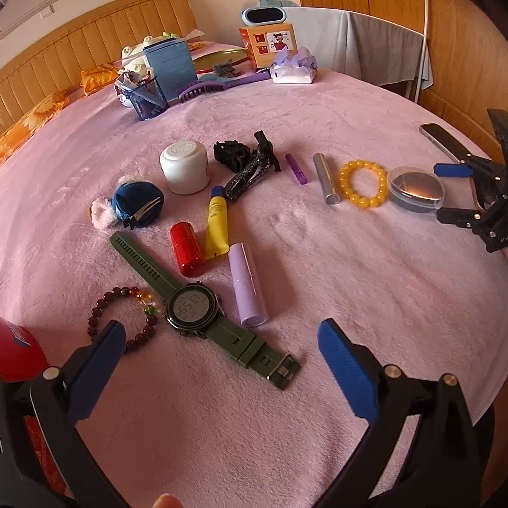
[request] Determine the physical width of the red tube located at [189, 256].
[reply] Edge to edge, the red tube located at [189, 256] spans 2.5 cm.
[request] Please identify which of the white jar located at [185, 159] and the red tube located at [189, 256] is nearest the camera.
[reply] Of the red tube located at [189, 256] and the white jar located at [185, 159], the one nearer the lens is the red tube.
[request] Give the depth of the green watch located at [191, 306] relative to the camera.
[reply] The green watch located at [191, 306] is at a depth of 19.6 cm.
